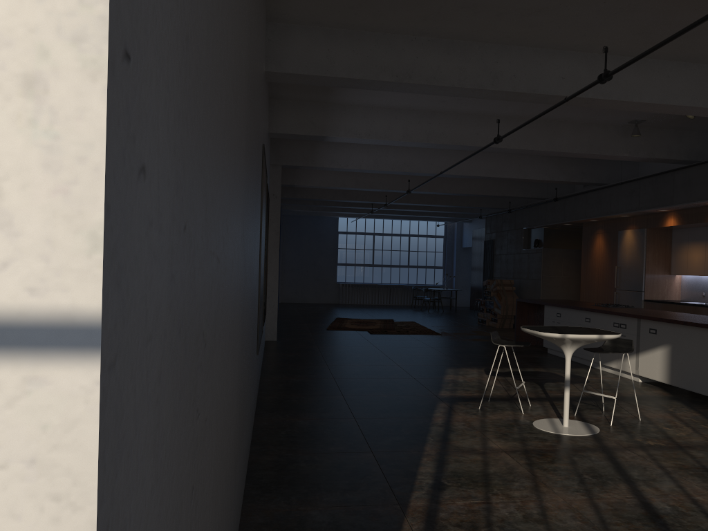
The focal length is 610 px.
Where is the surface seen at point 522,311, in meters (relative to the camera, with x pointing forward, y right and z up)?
(12.65, 2.94, -0.67)

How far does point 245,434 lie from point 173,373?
3182 mm

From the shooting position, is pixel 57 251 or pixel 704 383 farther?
pixel 704 383

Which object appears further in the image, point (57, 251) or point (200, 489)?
point (200, 489)

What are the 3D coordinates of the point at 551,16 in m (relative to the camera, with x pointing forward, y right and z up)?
(5.92, 1.65, 2.53)

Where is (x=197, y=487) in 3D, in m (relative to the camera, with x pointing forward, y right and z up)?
(1.41, -0.42, -0.48)

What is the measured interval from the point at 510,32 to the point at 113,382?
21.3 feet

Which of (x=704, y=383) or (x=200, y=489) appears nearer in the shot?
(x=200, y=489)

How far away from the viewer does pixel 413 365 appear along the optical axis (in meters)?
9.52

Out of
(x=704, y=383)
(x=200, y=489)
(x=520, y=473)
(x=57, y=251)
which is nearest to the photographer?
(x=57, y=251)

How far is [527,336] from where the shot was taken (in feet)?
41.6

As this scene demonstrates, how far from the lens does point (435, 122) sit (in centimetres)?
955

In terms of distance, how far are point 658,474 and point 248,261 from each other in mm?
3413

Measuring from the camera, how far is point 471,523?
361 centimetres

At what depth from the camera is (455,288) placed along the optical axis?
2583cm

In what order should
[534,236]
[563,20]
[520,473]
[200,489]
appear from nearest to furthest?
[200,489]
[520,473]
[563,20]
[534,236]

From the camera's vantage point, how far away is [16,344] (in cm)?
58

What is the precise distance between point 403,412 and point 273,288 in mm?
6342

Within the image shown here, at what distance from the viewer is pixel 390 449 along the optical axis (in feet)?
16.6

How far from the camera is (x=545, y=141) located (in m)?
9.86

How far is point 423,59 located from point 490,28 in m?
0.75

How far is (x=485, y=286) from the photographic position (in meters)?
17.7

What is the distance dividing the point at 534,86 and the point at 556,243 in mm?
9594
